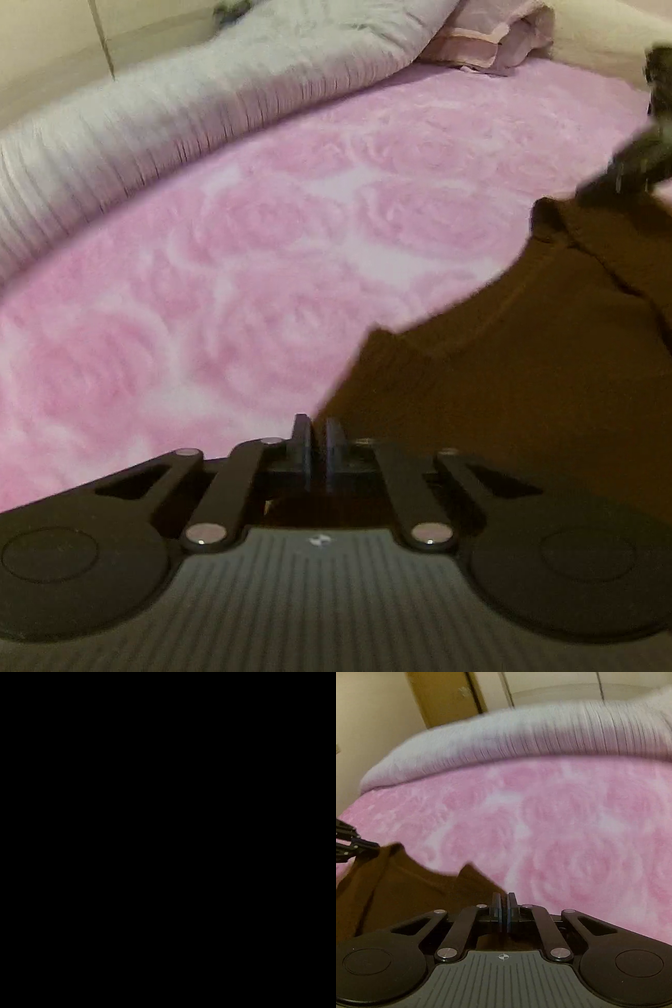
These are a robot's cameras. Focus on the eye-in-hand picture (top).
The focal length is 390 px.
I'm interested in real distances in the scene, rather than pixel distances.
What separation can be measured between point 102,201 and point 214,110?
169 mm

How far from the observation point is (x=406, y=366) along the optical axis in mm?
176

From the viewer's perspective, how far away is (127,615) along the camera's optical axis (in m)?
0.036

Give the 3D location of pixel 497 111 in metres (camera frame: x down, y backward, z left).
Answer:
(-0.325, -0.457, -0.241)

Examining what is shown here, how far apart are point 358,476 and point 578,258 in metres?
0.217

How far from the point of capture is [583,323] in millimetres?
182

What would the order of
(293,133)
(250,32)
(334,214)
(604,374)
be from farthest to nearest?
1. (250,32)
2. (293,133)
3. (334,214)
4. (604,374)

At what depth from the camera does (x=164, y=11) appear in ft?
3.809

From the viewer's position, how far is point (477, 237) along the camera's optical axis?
0.263 meters

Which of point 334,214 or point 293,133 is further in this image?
point 293,133

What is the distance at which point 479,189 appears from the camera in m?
0.309

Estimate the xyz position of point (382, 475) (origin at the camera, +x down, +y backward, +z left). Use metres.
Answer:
(0.032, -0.084, -0.011)

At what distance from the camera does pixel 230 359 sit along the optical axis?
208 mm

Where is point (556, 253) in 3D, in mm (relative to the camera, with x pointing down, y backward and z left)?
(-54, -224, -149)

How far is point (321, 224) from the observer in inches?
11.28

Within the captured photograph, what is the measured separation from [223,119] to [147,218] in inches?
6.74

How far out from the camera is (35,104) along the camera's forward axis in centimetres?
102.4

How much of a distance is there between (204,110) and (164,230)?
18.2cm

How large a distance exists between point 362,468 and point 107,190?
0.392 metres

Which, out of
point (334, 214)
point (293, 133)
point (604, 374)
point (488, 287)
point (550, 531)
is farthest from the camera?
point (293, 133)

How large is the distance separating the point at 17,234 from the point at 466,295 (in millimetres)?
405

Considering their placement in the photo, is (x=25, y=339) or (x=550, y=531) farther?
(x=25, y=339)

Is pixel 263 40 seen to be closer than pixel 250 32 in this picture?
Yes
